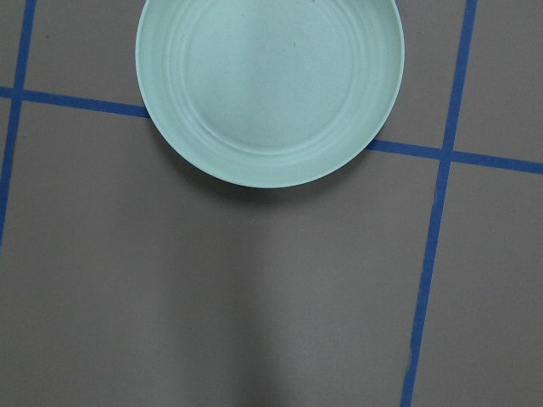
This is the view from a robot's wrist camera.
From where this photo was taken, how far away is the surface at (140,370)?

37.7cm

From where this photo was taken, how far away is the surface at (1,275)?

37.7cm

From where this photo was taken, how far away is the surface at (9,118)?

37.2cm

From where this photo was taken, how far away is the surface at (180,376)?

37.6cm

